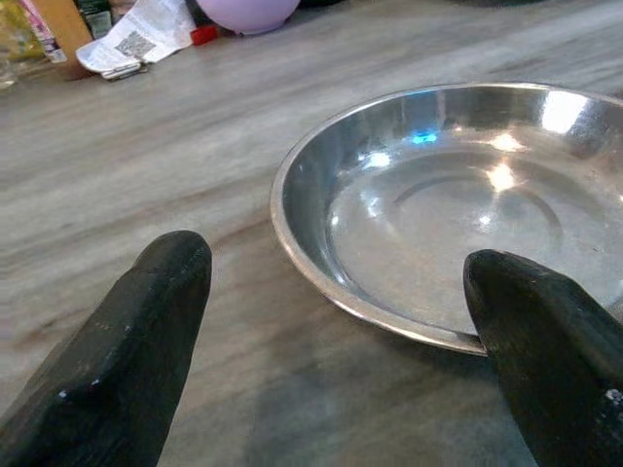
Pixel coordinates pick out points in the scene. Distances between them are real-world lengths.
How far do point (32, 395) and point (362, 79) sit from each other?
28.9 cm

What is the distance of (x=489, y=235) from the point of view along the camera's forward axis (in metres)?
0.155

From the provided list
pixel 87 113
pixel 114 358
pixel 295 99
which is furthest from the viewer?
pixel 87 113

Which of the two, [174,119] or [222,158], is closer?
[222,158]

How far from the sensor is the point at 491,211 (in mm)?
166

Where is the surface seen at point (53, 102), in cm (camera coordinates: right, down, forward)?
(-26.9, -13.5, 40.6)

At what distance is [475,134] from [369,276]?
0.107 m

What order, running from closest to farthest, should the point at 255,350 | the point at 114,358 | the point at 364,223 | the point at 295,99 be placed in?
1. the point at 114,358
2. the point at 255,350
3. the point at 364,223
4. the point at 295,99

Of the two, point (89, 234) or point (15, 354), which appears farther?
point (89, 234)

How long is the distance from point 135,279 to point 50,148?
1.011 ft

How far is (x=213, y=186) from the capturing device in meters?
0.222

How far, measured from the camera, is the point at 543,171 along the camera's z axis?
0.177m

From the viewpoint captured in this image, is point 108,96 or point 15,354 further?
point 108,96

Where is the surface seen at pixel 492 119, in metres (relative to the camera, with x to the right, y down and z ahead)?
(0.090, -0.057, 0.198)

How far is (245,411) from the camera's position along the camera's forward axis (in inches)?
4.66

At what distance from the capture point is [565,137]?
0.604 ft

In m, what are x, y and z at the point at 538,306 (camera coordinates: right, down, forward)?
(0.041, 0.013, 0.071)

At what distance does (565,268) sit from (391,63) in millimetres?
229

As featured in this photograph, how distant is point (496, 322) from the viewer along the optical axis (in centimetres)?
8.5

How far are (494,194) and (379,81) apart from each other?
0.505 feet

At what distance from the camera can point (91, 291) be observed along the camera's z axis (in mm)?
174

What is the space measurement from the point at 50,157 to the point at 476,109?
0.301 metres

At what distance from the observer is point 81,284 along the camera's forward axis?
179 mm
